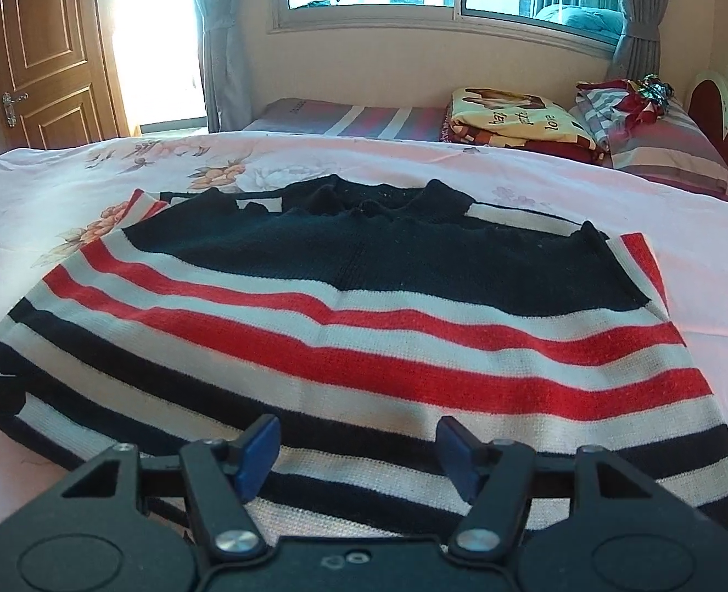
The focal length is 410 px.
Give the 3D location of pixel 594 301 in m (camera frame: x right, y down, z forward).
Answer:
(0.134, 0.001, 0.212)

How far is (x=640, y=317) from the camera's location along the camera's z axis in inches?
7.69

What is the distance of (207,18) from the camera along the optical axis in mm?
1498

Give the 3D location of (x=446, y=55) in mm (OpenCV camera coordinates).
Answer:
(357, -1061, 1557)

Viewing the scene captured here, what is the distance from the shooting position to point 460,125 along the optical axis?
114.6 cm

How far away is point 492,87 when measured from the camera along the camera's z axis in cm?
158.4

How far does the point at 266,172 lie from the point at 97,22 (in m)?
2.468

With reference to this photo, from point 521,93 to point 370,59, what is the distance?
677 millimetres

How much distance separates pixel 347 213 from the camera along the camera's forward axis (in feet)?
0.990

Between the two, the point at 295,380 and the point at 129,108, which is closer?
the point at 295,380

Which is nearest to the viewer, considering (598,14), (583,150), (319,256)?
(319,256)

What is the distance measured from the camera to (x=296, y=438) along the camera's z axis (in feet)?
0.545

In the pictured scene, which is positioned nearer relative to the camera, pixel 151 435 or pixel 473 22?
pixel 151 435

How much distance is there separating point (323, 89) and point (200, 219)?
171.8cm

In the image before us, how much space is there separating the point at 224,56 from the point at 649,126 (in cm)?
176.1

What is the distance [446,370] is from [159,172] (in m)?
0.435

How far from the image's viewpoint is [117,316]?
0.205m

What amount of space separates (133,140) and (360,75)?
1.421 m

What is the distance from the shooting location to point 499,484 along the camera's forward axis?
0.238ft

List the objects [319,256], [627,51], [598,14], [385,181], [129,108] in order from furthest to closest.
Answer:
[129,108] → [598,14] → [627,51] → [385,181] → [319,256]

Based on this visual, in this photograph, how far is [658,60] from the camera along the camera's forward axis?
1218mm

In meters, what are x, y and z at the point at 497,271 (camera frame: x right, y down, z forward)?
(0.081, -0.016, 0.242)

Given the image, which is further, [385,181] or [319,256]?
[385,181]
